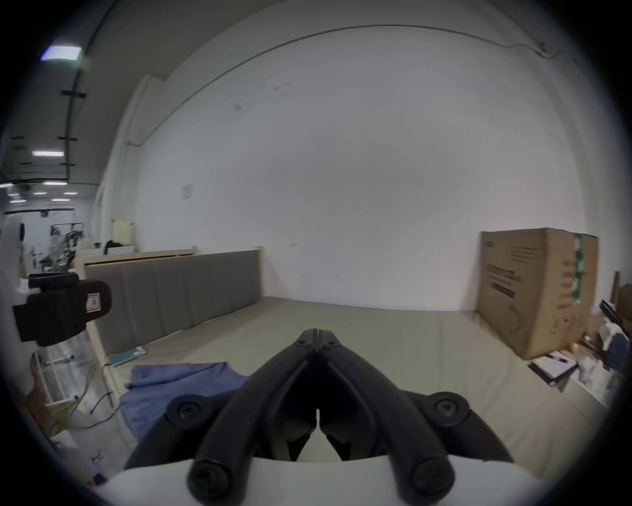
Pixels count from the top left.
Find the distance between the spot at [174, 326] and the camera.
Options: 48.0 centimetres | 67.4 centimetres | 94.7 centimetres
67.4 centimetres

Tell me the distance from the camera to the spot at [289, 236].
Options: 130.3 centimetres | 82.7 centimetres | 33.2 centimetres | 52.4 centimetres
130.3 centimetres

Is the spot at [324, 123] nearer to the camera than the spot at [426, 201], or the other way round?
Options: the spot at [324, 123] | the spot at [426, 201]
the spot at [426, 201]

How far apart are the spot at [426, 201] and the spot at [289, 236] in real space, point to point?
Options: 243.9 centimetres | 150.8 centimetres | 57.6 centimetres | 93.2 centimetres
93.2 centimetres

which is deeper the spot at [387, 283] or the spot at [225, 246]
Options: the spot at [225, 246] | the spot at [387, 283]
the spot at [225, 246]

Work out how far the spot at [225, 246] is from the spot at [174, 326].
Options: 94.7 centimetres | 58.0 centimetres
94.7 centimetres

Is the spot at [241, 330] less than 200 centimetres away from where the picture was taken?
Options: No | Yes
Yes

